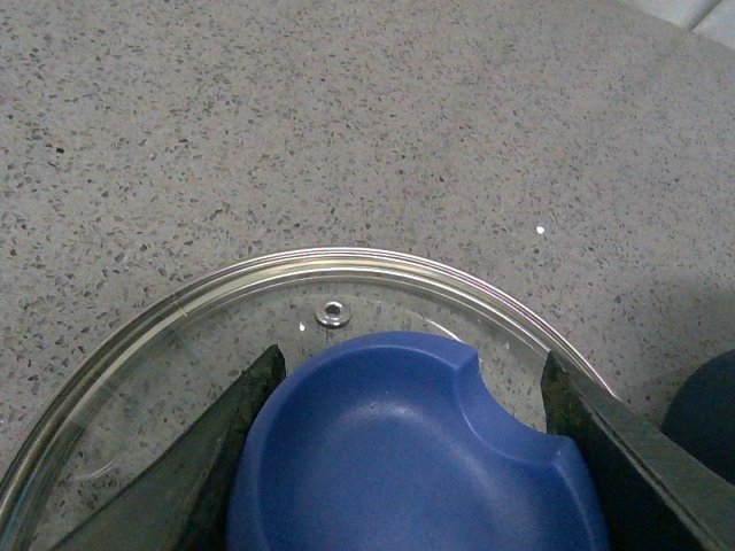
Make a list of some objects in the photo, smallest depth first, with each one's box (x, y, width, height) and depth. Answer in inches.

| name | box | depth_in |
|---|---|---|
| dark blue round object | [227, 333, 382, 218] | 3.0 |
| glass pot lid | [0, 248, 610, 302] | 4.8 |
| dark blue round object | [662, 350, 73, 134] | 5.8 |

